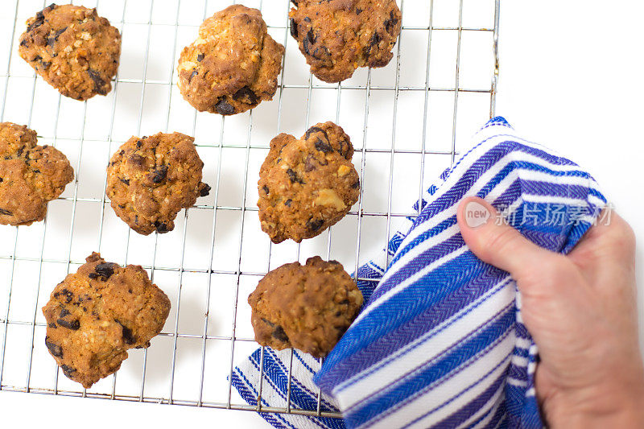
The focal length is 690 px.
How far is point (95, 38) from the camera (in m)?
0.42
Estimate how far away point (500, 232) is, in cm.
37.3
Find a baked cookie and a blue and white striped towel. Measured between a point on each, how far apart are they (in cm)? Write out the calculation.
Baked cookie: pixel (102, 319), depth ~ 39.8 cm
Blue and white striped towel: pixel (442, 307), depth ~ 37.8 cm
Difference in the image plane ~ 19.2 cm
Depth difference = 39.8 - 37.8 = 2.0 cm
Distance = sqrt(difference in the image plane**2 + depth difference**2) = sqrt(19.2**2 + 2.0**2) = 19.3 cm
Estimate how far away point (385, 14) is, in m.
0.40
